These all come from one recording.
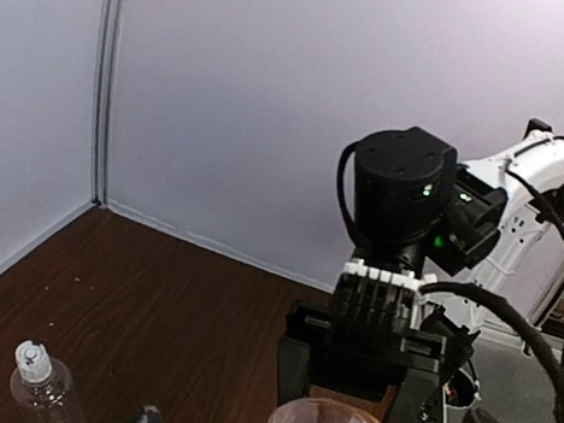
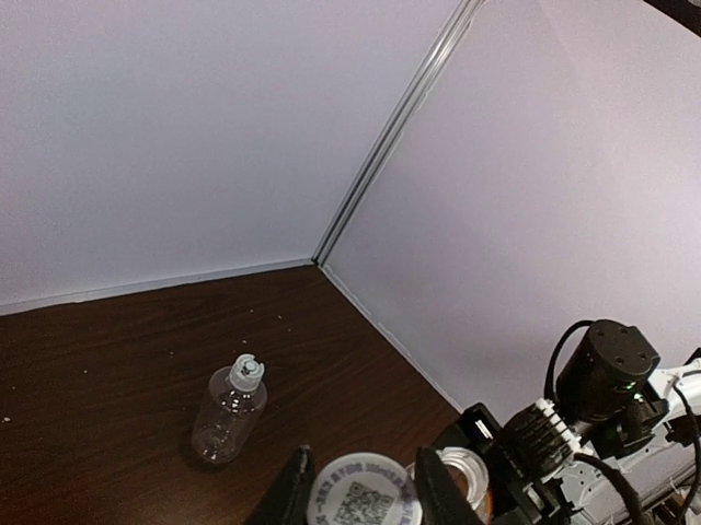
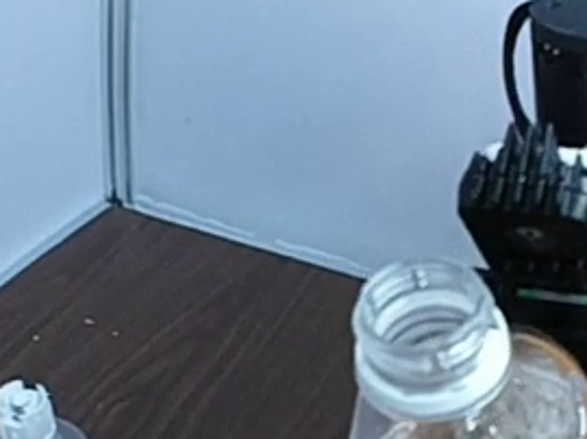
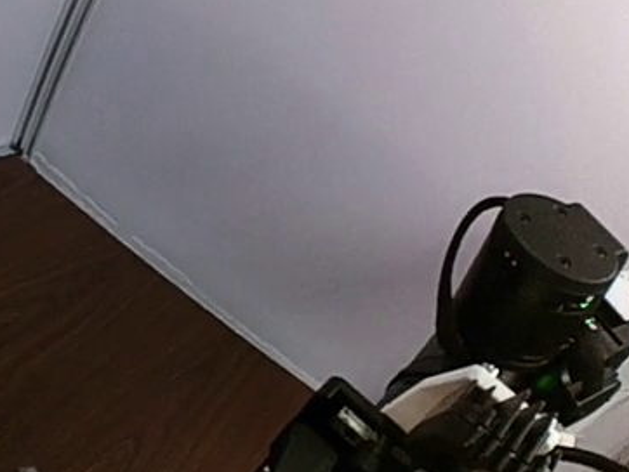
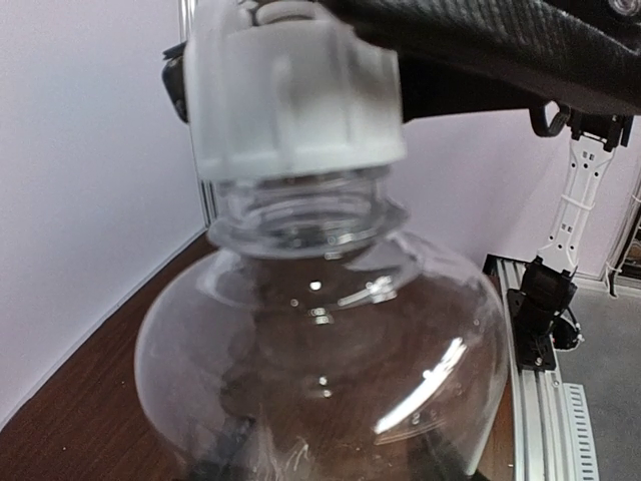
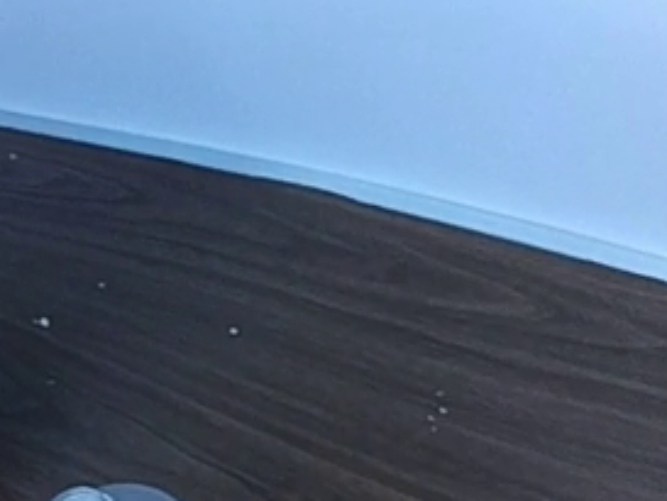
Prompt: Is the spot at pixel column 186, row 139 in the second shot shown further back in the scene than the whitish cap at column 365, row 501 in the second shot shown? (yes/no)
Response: yes

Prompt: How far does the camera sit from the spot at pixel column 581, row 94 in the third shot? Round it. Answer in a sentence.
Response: The spot at pixel column 581, row 94 in the third shot sits 25 cm from the camera.

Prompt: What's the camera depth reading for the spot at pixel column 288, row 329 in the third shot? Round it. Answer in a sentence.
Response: From the lens, the spot at pixel column 288, row 329 in the third shot is about 75 cm away.

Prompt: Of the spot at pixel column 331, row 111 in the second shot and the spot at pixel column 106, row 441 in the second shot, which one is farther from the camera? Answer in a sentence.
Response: Seen from the camera, of the spot at pixel column 106, row 441 in the second shot and the spot at pixel column 331, row 111 in the second shot the further one is the spot at pixel column 331, row 111 in the second shot.

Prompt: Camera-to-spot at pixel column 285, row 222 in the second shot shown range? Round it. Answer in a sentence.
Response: The estimated depth of the spot at pixel column 285, row 222 in the second shot shown from the camera is 80 cm.

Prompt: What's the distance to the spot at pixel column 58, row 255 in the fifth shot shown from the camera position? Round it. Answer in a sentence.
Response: The spot at pixel column 58, row 255 in the fifth shot shown lies at roughly 45 cm from the camera.

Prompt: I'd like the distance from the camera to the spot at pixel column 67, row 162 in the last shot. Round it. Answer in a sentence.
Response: The camera is separated from the spot at pixel column 67, row 162 in the last shot by 67 cm.

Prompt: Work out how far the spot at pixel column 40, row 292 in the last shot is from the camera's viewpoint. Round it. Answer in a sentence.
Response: The spot at pixel column 40, row 292 in the last shot lies at roughly 57 cm from the camera.

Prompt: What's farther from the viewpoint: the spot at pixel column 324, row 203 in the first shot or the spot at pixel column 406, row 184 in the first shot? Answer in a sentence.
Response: In terms of distance to the camera, between the spot at pixel column 324, row 203 in the first shot and the spot at pixel column 406, row 184 in the first shot the larger belongs to the spot at pixel column 324, row 203 in the first shot.

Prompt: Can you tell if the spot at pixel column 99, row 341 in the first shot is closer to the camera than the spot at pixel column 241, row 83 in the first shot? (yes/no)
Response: yes

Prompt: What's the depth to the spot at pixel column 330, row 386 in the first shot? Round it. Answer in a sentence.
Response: The distance between the lens and the spot at pixel column 330, row 386 in the first shot is 25 cm.

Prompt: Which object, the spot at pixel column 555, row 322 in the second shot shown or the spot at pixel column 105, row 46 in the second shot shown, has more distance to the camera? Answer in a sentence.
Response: Of the spot at pixel column 555, row 322 in the second shot shown and the spot at pixel column 105, row 46 in the second shot shown, the more remote from the camera is the spot at pixel column 555, row 322 in the second shot shown.

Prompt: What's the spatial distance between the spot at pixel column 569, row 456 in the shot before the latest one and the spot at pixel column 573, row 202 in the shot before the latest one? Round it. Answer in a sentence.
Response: As the crow flies, the spot at pixel column 569, row 456 in the shot before the latest one to the spot at pixel column 573, row 202 in the shot before the latest one is 34 cm.

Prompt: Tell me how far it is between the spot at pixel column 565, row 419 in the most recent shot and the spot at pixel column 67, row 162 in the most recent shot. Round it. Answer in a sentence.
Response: Taking depth into account, the spot at pixel column 565, row 419 in the most recent shot and the spot at pixel column 67, row 162 in the most recent shot are 45 cm apart.

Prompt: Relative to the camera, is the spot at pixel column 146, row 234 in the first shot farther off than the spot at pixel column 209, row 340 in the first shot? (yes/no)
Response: yes

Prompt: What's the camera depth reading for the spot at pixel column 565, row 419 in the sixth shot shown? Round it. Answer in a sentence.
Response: The distance between the lens and the spot at pixel column 565, row 419 in the sixth shot shown is 45 cm.

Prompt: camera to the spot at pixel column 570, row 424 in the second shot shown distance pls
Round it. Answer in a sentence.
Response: The distance between the lens and the spot at pixel column 570, row 424 in the second shot shown is 23 cm.

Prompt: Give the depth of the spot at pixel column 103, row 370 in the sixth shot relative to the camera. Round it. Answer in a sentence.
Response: The distance between the lens and the spot at pixel column 103, row 370 in the sixth shot is 51 cm.

